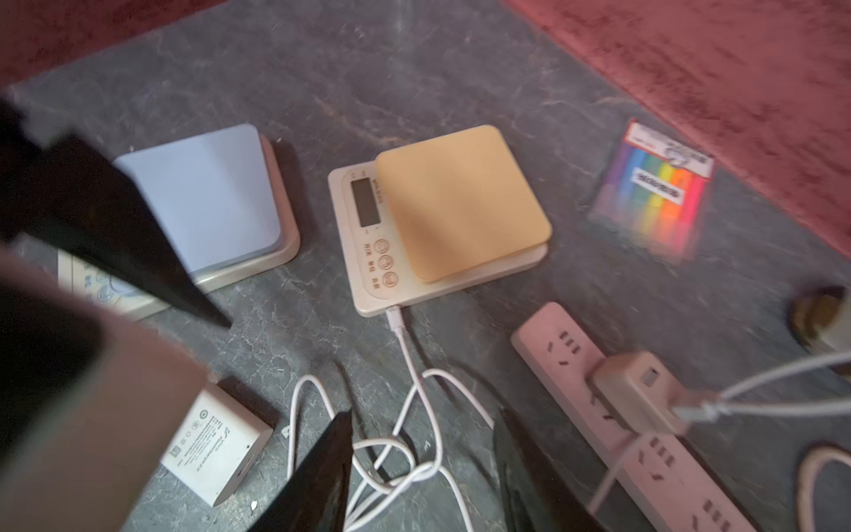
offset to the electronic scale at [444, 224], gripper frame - Right by 1.9 centimetres, up by 0.1 centimetres and forward by 17.5 centimetres
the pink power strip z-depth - 19.6 centimetres
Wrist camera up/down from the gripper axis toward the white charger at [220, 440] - Down
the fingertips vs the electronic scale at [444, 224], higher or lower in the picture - Lower
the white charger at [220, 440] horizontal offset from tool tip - Left by 13.1 centimetres
